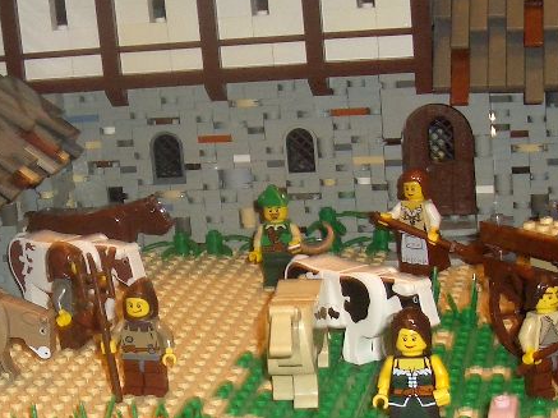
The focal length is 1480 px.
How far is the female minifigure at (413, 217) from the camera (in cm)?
64.3
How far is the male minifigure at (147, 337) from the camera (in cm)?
53.1
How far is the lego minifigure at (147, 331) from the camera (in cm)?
53.1
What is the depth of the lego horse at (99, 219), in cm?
67.7
